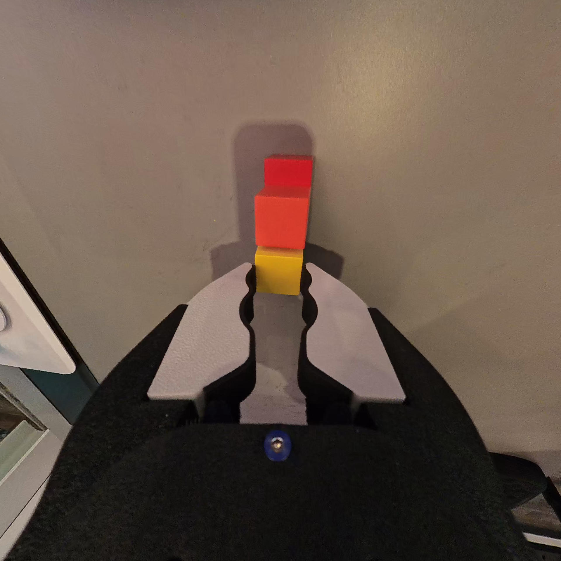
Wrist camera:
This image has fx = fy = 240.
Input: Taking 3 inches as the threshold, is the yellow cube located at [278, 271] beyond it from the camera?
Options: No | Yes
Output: Yes
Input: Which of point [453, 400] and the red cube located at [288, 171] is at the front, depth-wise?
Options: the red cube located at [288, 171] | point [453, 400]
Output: point [453, 400]
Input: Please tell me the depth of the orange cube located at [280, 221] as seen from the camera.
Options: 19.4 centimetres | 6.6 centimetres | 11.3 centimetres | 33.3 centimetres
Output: 11.3 centimetres
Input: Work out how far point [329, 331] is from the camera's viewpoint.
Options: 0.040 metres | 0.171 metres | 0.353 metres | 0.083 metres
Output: 0.083 metres
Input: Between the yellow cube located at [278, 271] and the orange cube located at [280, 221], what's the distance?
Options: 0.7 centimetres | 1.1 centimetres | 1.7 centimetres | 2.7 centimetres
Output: 2.7 centimetres
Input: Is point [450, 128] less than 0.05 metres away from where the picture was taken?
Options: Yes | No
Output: No
